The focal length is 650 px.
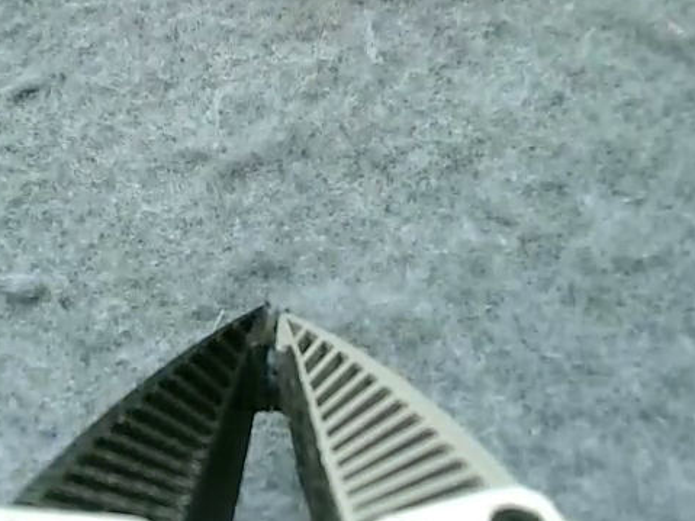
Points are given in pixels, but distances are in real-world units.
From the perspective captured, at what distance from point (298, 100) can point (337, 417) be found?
0.255 ft

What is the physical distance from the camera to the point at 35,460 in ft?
0.489

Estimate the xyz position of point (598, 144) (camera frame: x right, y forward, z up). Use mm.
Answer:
(51, 135, 24)

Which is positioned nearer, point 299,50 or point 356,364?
point 356,364

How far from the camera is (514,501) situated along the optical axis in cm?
7.9

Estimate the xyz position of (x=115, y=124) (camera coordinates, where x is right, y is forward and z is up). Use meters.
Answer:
(-0.056, 0.154, 0.033)

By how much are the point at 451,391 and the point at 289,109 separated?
0.231 ft

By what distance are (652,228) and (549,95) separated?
34 mm

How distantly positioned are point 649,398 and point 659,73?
2.52 inches

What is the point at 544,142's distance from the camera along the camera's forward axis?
0.450 ft

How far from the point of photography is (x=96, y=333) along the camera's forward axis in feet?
0.490

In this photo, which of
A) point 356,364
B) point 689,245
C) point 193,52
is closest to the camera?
point 356,364

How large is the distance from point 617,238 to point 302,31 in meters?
0.081

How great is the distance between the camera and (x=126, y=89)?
15.4 centimetres

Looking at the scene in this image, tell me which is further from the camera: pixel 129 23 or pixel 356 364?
pixel 129 23

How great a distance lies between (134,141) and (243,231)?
0.117ft

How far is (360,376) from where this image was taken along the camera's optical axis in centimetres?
10.5

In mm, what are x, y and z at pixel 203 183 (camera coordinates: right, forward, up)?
(-33, 148, 18)

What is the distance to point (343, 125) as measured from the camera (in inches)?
5.68

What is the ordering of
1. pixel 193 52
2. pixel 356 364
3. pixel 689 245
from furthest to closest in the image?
pixel 193 52, pixel 689 245, pixel 356 364

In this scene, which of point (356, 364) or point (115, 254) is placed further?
point (115, 254)

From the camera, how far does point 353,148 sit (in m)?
0.144

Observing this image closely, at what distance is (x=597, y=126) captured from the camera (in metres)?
0.136
